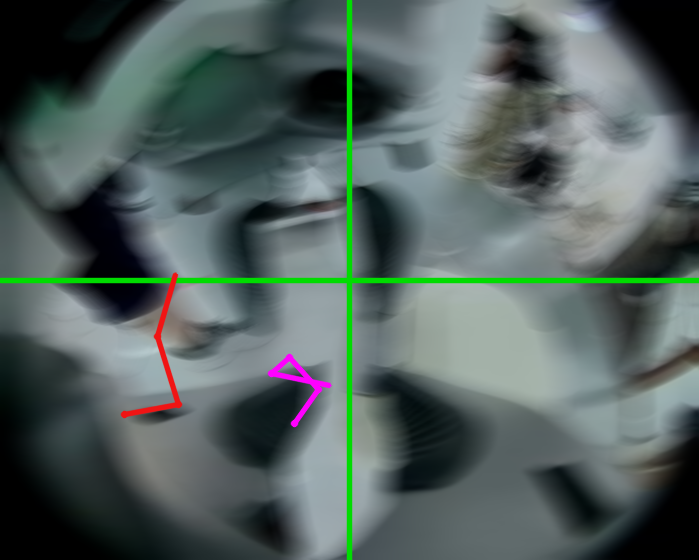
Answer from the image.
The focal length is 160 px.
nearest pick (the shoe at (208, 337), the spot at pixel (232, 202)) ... spot at pixel (232, 202)
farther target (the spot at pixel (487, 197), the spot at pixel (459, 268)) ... spot at pixel (487, 197)
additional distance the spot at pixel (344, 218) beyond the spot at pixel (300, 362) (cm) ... 8.0
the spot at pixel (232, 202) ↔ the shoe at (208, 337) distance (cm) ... 48.5
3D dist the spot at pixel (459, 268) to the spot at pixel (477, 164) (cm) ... 140.6
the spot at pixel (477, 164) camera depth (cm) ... 102.2
